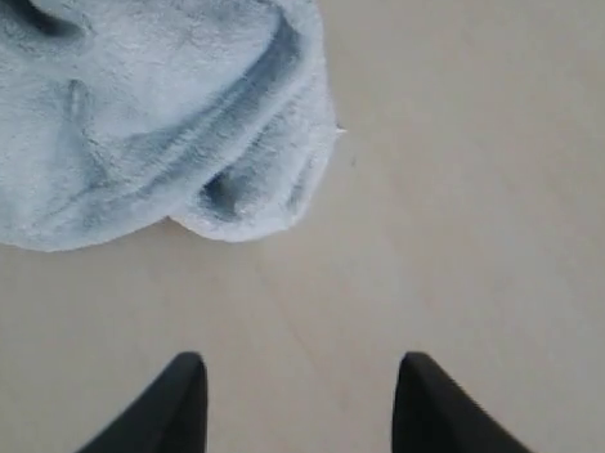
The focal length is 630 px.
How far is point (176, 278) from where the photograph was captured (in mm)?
303

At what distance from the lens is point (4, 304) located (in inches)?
12.64

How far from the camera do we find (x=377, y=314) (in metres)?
0.280

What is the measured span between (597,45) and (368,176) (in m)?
0.112

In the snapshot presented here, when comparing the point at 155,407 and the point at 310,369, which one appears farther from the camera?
the point at 310,369

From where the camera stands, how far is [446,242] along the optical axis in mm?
276

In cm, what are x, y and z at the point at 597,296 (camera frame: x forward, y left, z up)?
(25.8, -12.0, -2.8)

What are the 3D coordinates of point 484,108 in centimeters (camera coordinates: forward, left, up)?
(28.1, -8.1, 5.2)

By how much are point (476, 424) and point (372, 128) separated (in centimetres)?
21.3

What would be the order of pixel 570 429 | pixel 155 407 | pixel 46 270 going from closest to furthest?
1. pixel 155 407
2. pixel 570 429
3. pixel 46 270

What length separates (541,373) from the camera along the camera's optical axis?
256 mm

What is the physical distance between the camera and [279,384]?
0.283 meters

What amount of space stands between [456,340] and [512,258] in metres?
0.042

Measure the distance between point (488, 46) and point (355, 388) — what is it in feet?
0.534

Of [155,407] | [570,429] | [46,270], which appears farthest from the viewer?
[46,270]

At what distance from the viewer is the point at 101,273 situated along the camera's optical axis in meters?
0.312

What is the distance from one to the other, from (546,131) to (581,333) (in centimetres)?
8.6

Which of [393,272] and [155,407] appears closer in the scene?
[155,407]

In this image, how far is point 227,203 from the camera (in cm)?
28.9

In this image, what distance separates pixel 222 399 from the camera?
0.288 metres

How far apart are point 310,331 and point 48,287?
135 millimetres

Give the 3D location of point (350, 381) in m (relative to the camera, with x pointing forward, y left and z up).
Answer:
(0.276, -0.021, -0.067)

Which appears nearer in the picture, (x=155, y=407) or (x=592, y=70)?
(x=155, y=407)
